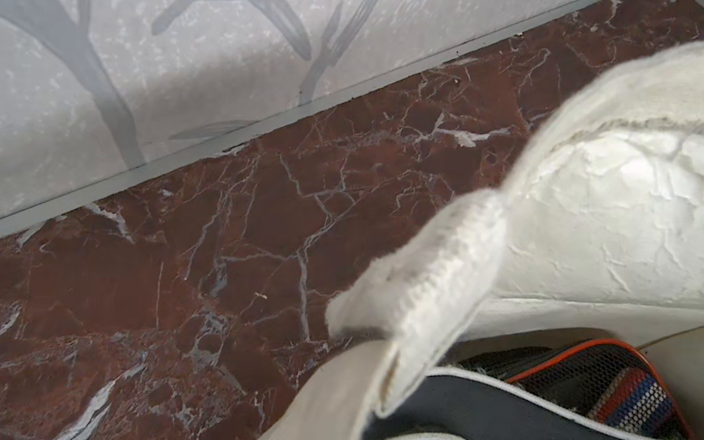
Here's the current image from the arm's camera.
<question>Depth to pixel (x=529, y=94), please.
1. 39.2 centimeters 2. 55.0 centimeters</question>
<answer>2</answer>
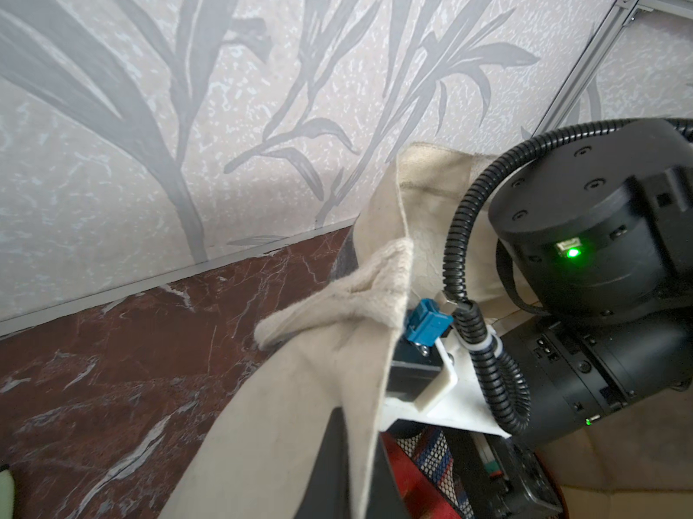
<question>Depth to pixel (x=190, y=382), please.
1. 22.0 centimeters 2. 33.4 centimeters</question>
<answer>2</answer>
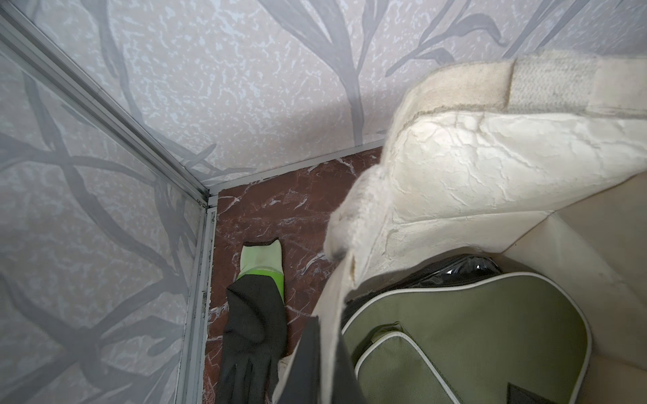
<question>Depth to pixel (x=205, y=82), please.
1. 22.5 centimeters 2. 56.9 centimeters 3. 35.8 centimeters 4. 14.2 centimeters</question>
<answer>3</answer>
